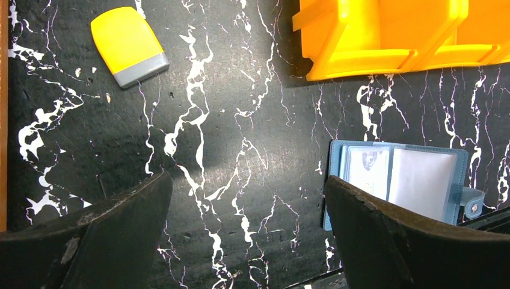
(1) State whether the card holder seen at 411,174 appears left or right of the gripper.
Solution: Right.
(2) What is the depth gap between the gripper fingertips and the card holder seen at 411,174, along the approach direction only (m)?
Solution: Approx. 0.089 m.
